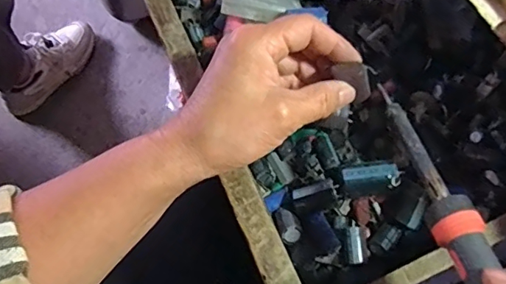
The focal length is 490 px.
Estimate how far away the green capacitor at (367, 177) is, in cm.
36.5
